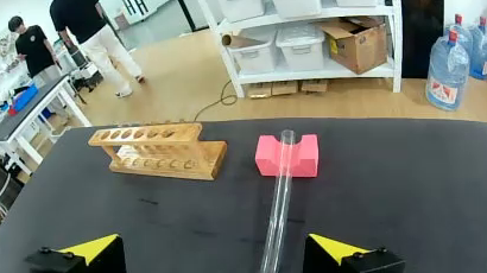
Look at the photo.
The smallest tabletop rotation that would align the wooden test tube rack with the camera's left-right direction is 14°.
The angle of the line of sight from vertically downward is 49°.
